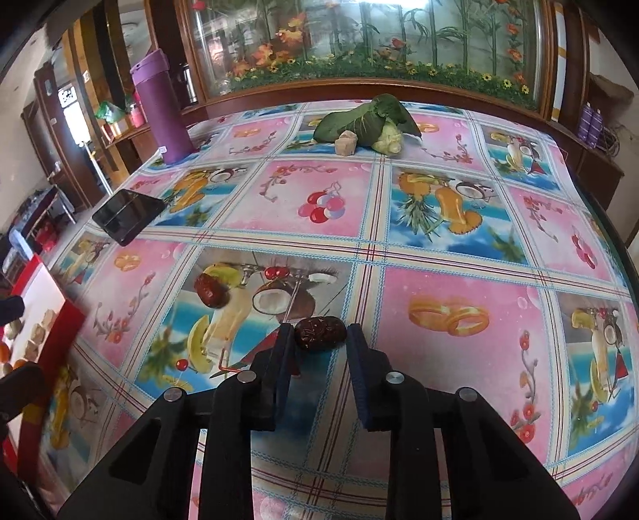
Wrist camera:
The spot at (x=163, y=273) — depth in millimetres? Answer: About 183 millimeters.
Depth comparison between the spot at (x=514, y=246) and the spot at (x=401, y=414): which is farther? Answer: The spot at (x=514, y=246) is more distant.
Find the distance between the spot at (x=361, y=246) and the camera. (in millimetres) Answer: That's 175 millimeters.
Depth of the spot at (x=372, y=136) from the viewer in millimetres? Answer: It's 259 millimeters away.
